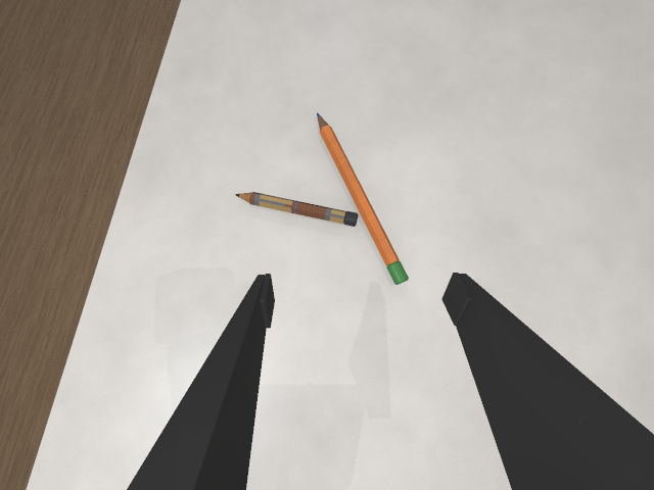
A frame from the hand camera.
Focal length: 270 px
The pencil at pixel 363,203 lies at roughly 7.2 inches from the camera.
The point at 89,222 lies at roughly 41.5 inches from the camera.
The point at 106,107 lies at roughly 45.6 inches from the camera.
